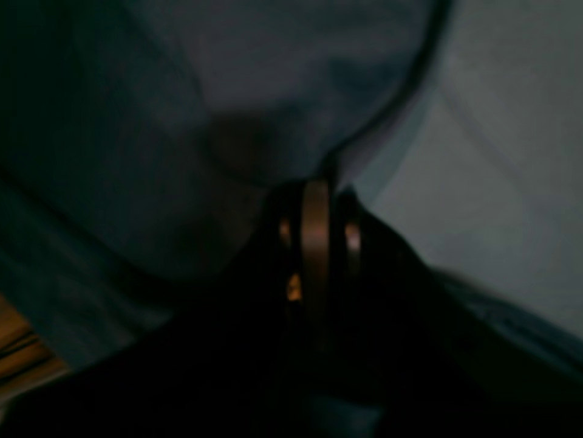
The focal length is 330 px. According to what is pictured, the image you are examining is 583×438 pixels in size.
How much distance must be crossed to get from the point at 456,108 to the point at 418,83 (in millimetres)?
14

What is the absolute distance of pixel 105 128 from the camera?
202mm

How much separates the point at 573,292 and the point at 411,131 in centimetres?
6.5

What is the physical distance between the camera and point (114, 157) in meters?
0.20

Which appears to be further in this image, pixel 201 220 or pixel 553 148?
pixel 201 220

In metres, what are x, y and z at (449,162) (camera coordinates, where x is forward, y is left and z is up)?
(0.095, -0.047, 0.017)

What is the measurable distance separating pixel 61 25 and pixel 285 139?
17.4cm

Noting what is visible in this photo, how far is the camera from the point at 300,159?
0.423ft

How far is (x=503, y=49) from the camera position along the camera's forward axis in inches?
3.23

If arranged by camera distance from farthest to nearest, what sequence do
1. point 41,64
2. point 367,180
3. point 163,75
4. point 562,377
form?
point 41,64, point 163,75, point 367,180, point 562,377

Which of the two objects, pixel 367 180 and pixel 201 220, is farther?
pixel 201 220

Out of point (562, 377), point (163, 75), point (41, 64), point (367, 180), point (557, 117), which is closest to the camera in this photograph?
point (562, 377)

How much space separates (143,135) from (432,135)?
0.489 feet

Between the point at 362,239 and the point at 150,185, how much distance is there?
14.2 cm

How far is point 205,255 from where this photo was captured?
17.8 cm

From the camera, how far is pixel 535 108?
8.0 centimetres

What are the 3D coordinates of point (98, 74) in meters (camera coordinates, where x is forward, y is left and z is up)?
(0.196, 0.106, 0.080)

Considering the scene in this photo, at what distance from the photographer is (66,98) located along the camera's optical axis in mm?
221

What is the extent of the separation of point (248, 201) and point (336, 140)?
5.3 centimetres

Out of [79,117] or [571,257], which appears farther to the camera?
[79,117]

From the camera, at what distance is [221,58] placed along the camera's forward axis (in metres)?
0.14

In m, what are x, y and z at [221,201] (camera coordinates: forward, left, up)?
(0.162, 0.032, 0.008)

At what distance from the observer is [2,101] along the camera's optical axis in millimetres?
277
